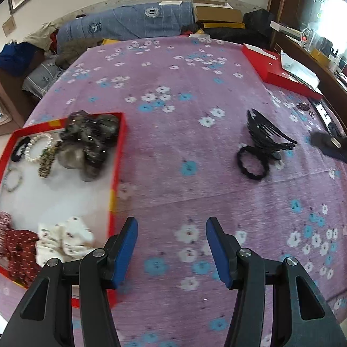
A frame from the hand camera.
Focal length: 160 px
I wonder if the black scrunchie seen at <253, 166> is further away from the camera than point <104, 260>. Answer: yes
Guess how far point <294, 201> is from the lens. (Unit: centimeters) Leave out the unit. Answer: 19.6
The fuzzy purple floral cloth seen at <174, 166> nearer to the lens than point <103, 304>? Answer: no
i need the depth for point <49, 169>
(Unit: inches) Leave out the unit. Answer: 7.2
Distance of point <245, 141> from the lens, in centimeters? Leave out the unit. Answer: 24.2
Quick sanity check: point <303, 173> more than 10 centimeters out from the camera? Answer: yes
